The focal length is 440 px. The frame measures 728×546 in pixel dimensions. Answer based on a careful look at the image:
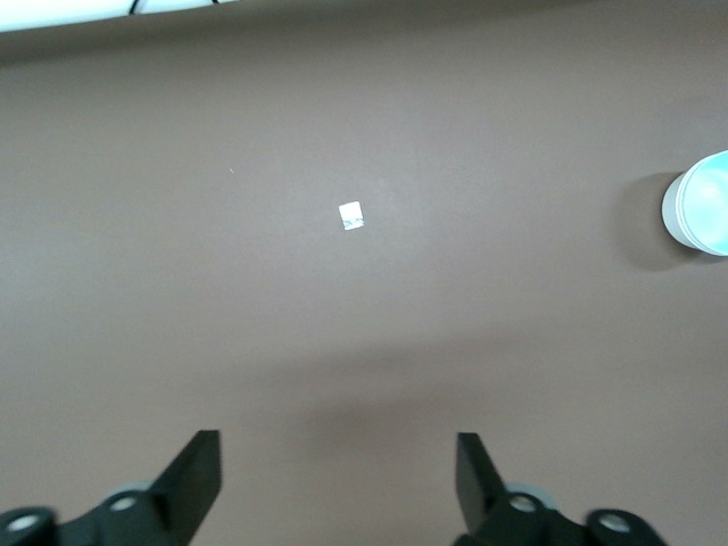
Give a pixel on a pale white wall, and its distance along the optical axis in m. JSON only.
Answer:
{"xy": [673, 217], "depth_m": 0.522}

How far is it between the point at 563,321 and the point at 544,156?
207 mm

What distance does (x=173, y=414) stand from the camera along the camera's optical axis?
1.833 ft

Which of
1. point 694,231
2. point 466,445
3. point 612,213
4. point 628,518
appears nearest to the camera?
point 628,518

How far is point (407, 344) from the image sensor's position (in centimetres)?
55.3

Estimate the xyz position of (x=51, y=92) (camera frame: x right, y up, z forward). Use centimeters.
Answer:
(-39.9, 23.4, 55.2)

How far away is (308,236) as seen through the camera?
55.2 cm

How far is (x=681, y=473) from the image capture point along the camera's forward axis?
552 mm

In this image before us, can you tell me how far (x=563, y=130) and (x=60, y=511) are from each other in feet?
2.631

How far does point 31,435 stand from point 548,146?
753 mm

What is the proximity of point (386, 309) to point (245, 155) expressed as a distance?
262mm

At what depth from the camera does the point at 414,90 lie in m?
0.546

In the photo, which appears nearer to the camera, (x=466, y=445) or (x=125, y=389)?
(x=466, y=445)

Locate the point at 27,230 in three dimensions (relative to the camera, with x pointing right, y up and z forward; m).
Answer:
(-0.432, 0.060, 0.555)

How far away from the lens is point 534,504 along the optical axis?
0.346ft

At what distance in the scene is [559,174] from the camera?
0.547 meters

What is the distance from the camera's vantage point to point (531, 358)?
0.552m

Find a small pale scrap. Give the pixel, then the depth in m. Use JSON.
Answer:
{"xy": [350, 215], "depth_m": 0.550}
